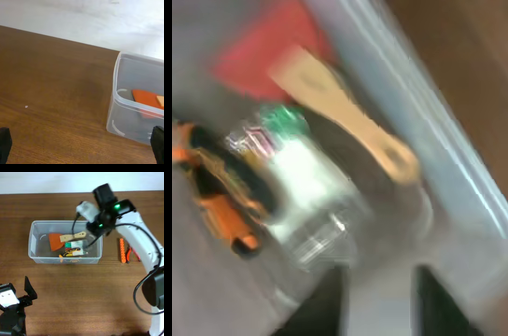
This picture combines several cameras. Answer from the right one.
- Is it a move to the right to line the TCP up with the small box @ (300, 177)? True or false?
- false
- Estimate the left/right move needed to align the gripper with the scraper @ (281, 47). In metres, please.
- To line the gripper up with the scraper @ (281, 47), it needs to move 0.077 m left.
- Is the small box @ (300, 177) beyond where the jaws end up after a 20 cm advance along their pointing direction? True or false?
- false
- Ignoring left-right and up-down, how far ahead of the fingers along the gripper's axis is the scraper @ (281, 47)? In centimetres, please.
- The forward distance from the fingertips along the approach axis to the scraper @ (281, 47) is 18.5 cm.
